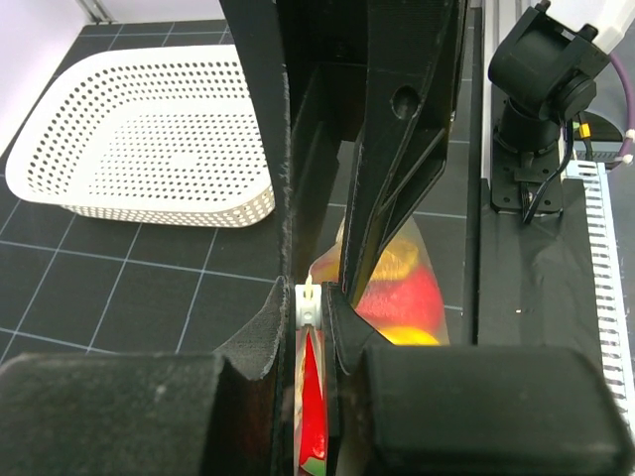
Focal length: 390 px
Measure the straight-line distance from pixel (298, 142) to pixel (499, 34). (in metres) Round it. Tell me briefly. Roughly 0.53 meters.
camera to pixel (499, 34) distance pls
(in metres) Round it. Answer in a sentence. The depth is 0.53 meters.
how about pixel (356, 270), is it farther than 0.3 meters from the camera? nope
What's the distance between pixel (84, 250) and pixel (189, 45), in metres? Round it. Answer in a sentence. My estimate is 0.38 meters.
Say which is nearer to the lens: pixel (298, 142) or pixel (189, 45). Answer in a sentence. That would be pixel (298, 142).
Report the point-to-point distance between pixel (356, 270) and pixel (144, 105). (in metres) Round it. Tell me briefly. Straight line: 0.56 meters.
